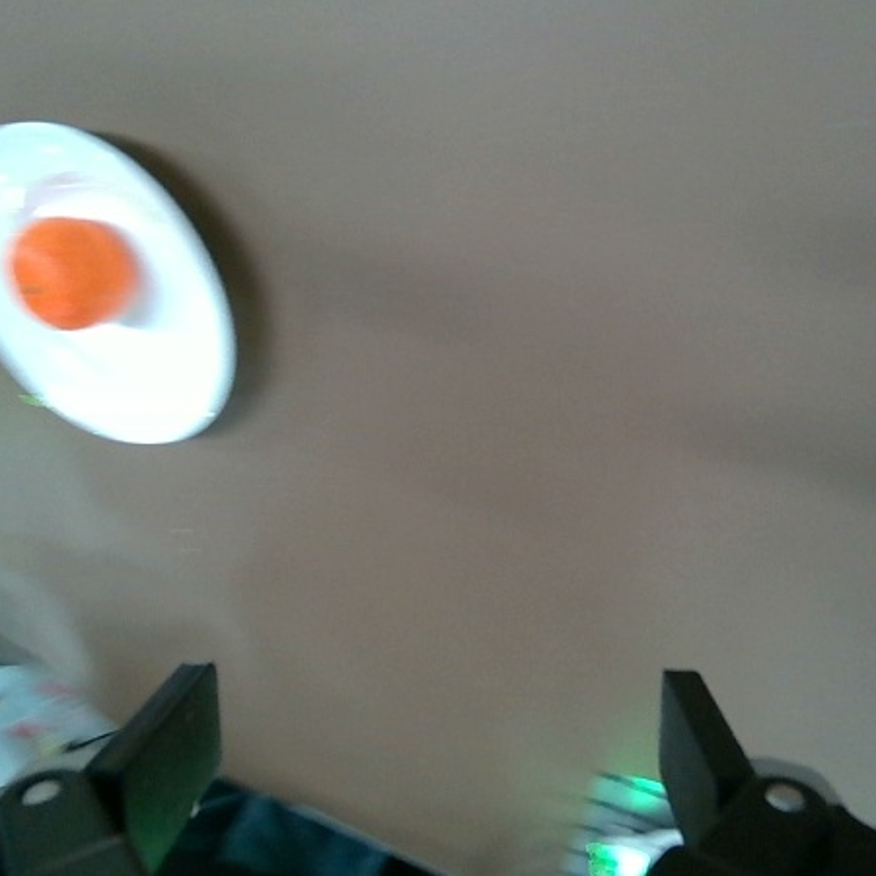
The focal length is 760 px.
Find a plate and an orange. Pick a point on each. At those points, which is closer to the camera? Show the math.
Plate: pixel (146, 378), depth ≈ 54.0 cm
Orange: pixel (73, 267), depth ≈ 46.5 cm
Depths: 46.5 < 54.0
Answer: orange
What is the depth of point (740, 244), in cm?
37.2
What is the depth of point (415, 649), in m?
0.60
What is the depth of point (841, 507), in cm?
41.8
